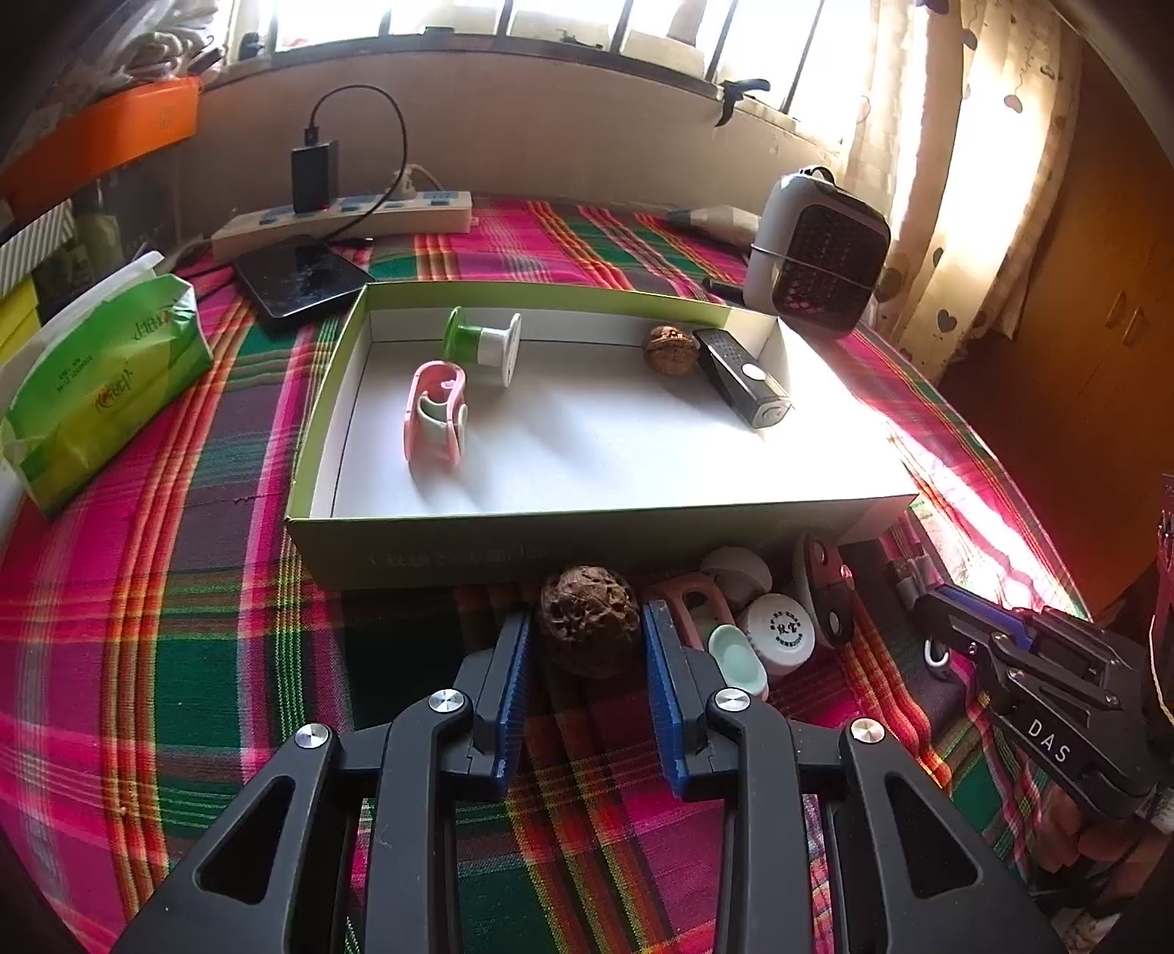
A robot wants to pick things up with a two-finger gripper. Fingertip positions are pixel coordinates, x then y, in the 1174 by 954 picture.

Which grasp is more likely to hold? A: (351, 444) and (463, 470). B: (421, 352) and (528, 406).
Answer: B

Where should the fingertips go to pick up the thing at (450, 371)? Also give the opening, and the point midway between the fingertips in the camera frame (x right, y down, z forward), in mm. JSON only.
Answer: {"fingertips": [[397, 384], [496, 413]], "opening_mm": 48, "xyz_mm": [-60, -43, 181]}

